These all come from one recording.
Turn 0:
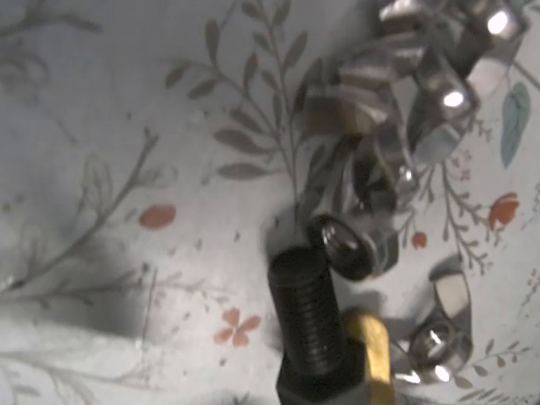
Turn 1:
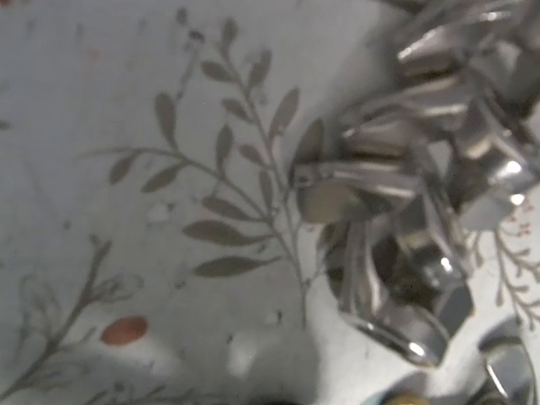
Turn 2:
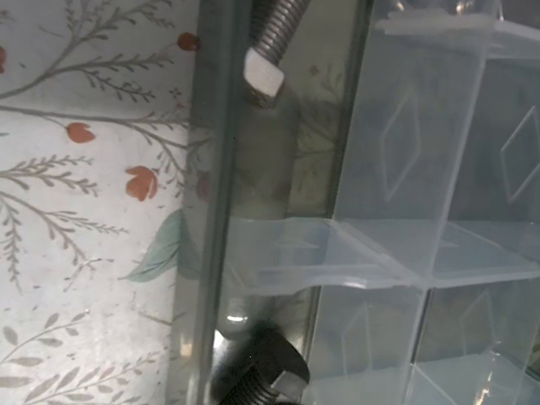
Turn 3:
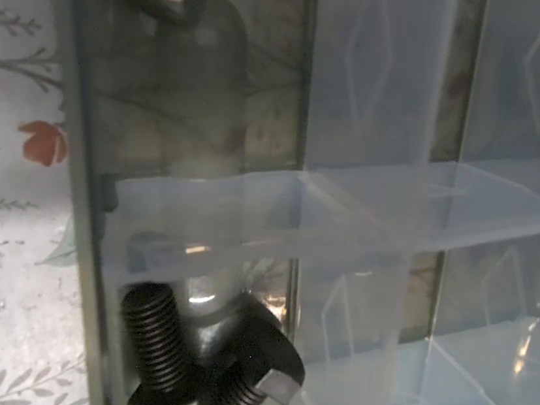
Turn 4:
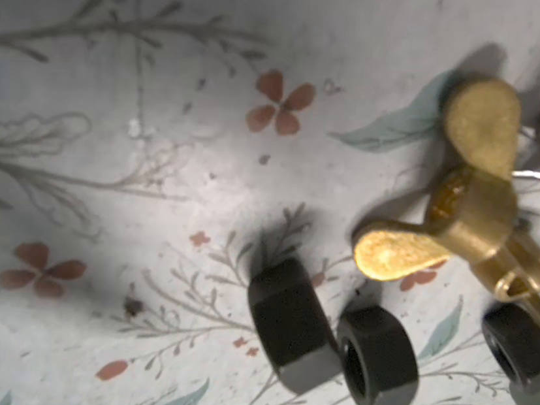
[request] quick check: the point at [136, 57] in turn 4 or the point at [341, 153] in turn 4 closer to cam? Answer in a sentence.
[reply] The point at [136, 57] in turn 4 is closer to the camera.
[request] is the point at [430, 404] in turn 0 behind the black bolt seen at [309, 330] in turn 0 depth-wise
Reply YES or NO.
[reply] YES
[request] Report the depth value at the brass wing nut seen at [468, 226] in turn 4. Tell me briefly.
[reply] Roughly 0.090 metres from the viewpoint.
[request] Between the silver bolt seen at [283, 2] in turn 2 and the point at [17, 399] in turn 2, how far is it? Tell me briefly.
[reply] About 0.155 metres apart.
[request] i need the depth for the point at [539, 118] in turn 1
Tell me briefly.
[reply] About 0.075 metres.
